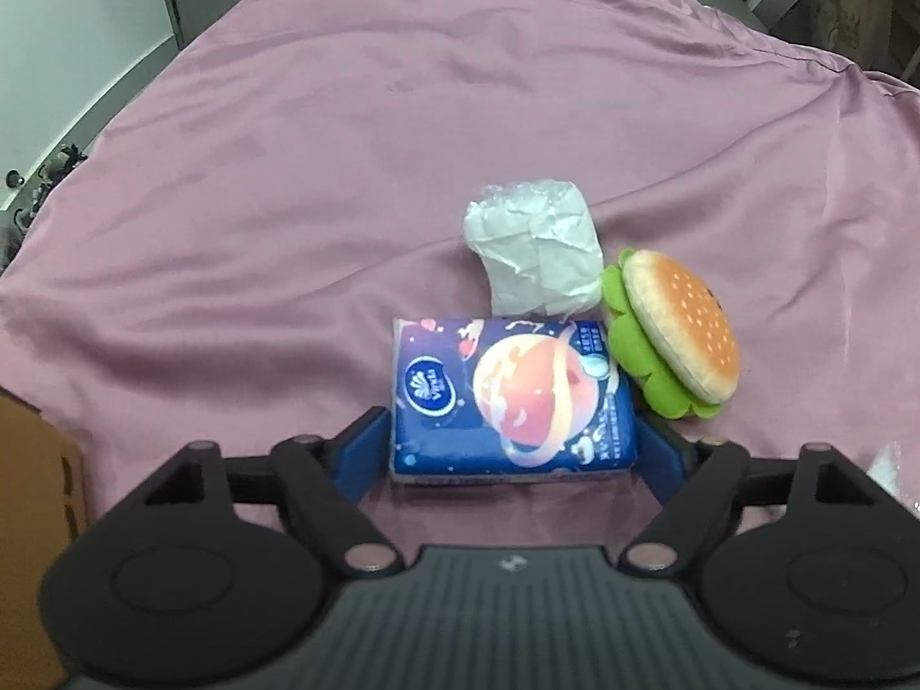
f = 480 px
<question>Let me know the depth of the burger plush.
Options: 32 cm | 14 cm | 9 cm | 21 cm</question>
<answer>14 cm</answer>
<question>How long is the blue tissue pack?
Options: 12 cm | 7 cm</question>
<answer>7 cm</answer>
